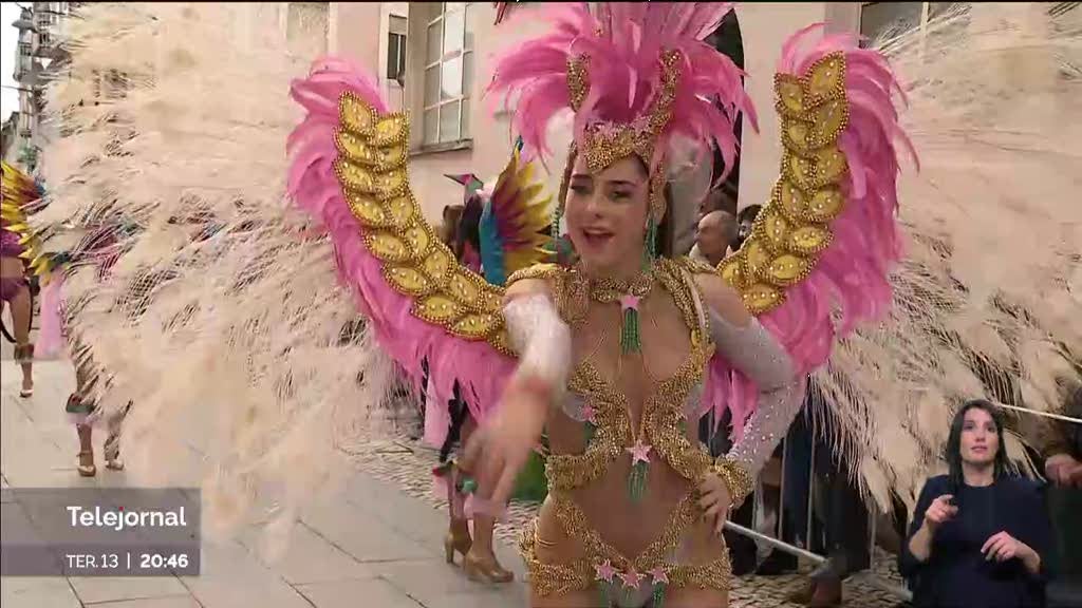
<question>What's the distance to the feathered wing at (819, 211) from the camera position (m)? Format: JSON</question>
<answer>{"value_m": 2.65}</answer>
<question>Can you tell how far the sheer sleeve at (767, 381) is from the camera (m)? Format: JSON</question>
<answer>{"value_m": 2.64}</answer>
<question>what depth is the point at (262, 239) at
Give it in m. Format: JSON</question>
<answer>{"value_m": 2.63}</answer>
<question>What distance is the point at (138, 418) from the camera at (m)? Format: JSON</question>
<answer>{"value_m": 2.62}</answer>
